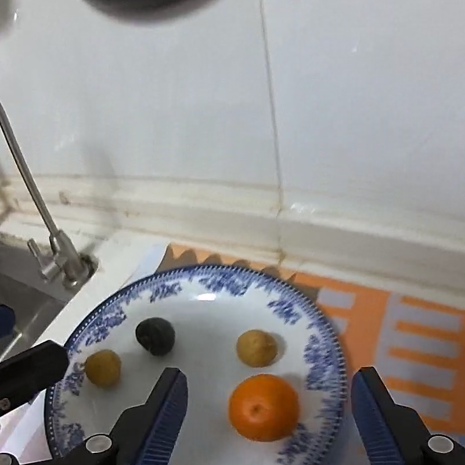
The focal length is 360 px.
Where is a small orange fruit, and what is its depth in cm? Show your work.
Pixel: (265, 401)
Endpoints: (228, 407), (299, 407)
Size in pixels = 299 - 228 = 71 px
Actual size ~ 4.0 cm
Distance = focal length * actual size / size in pixels = 360 * 4.0 / 71 = 20.3 cm
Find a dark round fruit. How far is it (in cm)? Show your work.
Pixel: (155, 335)
Endpoints: (142, 321), (171, 349)
Size in pixels = sqrt((171 - 142)**2 + (349 - 321)**2) = 40 px
Actual size ~ 3.0 cm
Distance = focal length * actual size / size in pixels = 360 * 3.0 / 40 = 27.0 cm
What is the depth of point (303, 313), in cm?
26.4
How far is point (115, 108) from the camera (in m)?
0.30
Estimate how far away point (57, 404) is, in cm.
21.8
